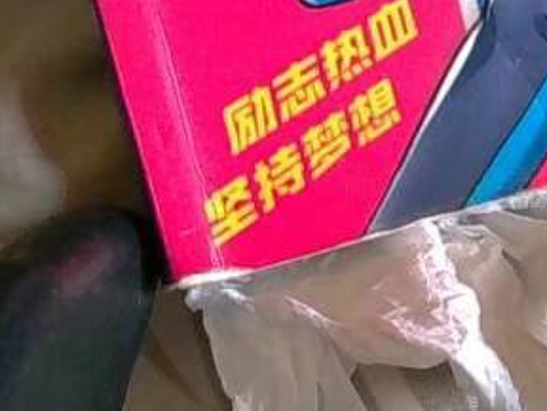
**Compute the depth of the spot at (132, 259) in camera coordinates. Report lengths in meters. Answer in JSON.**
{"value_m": 0.094}

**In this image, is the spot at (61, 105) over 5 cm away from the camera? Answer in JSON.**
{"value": true}

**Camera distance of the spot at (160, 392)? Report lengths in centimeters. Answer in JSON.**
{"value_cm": 11.4}

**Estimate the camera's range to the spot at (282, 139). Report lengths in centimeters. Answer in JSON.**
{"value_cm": 9.2}

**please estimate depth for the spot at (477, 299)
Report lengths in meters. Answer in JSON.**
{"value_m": 0.103}

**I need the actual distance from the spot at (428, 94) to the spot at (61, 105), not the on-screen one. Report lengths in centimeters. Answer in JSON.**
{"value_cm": 5.1}

